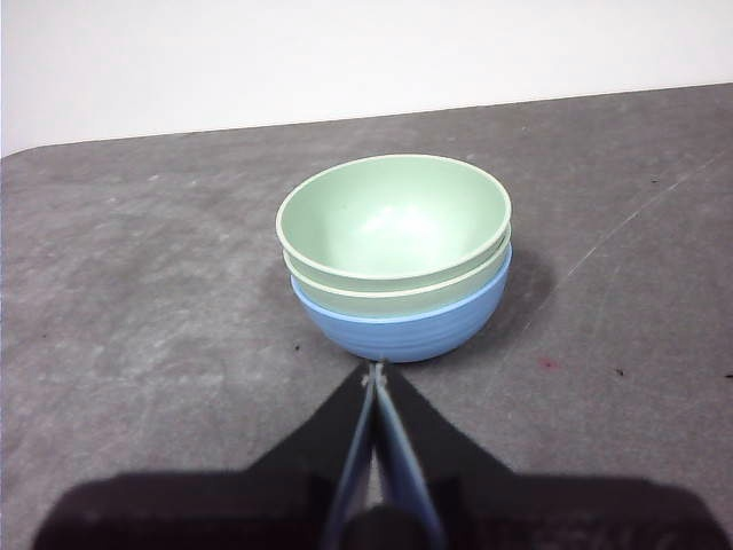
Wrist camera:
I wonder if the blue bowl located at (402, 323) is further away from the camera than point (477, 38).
no
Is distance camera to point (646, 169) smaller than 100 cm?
yes
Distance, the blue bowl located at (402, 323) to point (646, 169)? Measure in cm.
~34.0 cm
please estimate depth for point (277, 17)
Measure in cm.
~71.5 cm
